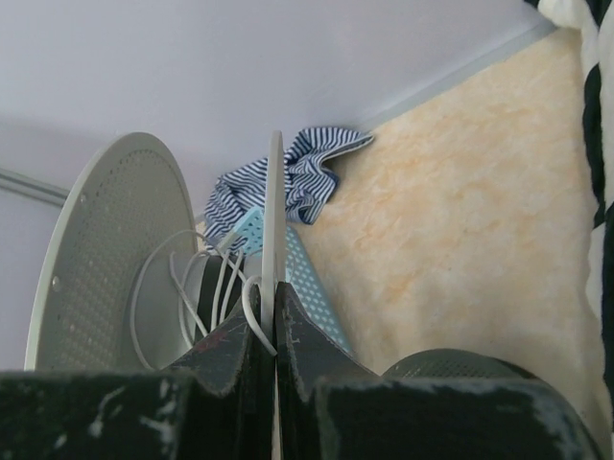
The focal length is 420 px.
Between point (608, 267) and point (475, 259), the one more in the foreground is point (608, 267).
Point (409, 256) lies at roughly 52.8 cm from the camera.
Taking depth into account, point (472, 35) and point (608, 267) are 37.6 cm apart.
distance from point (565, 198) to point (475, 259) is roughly 10.5 cm
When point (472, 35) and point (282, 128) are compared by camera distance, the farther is point (282, 128).
